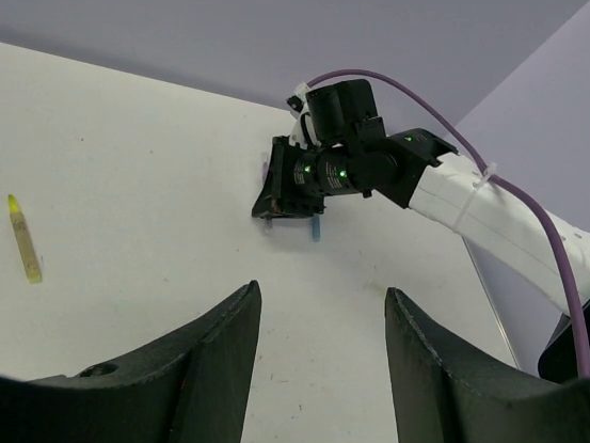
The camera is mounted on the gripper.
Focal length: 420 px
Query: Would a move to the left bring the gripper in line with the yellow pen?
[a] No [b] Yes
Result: b
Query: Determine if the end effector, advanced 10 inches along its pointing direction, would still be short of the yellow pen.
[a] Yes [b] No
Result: b
